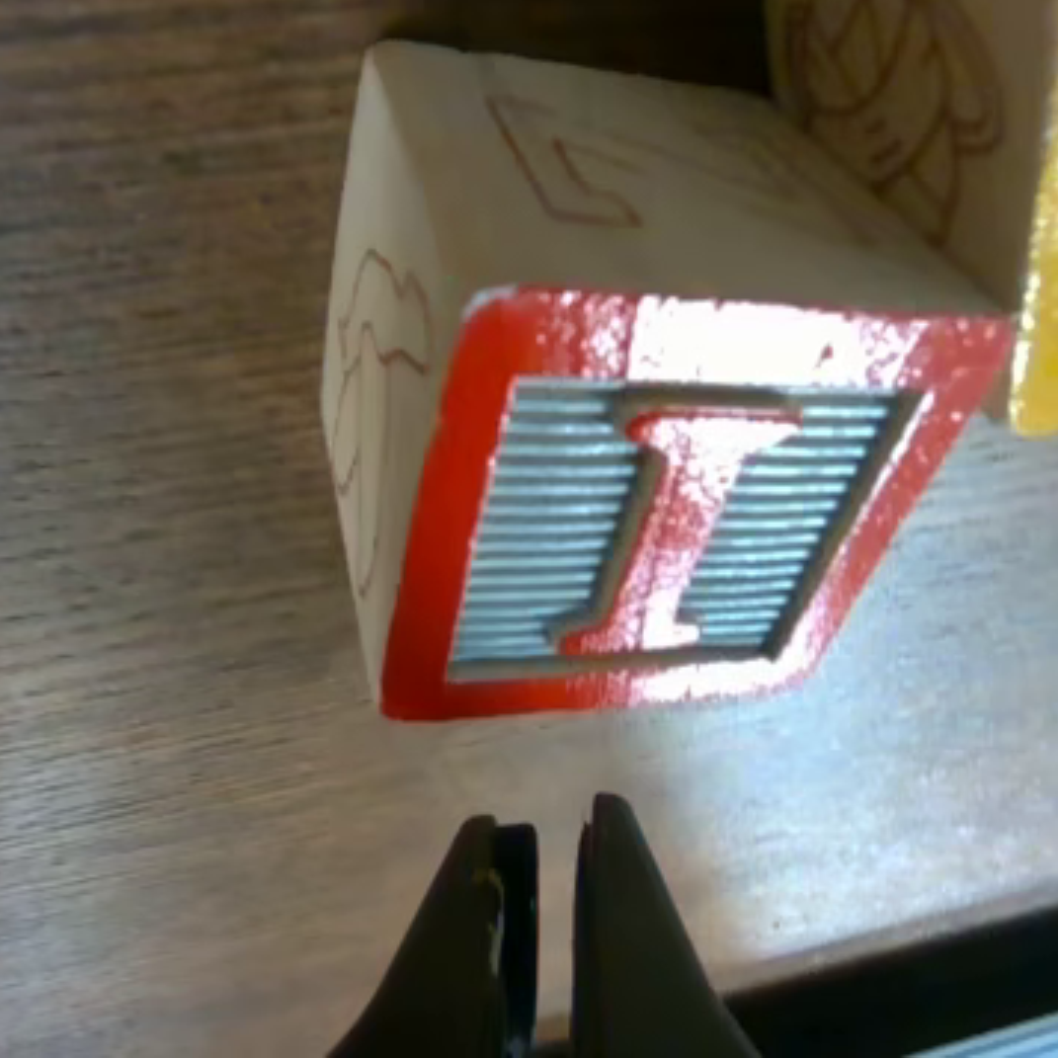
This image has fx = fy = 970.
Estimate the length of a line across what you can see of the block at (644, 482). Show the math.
True size ≈ 4.0 cm
Edge pixels: (613, 705), (701, 89)
Size in pixels = √((701 - 613)² + (705 - 89)²) = 622 px
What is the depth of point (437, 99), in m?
0.054
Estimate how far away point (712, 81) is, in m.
0.067
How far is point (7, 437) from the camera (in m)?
0.073
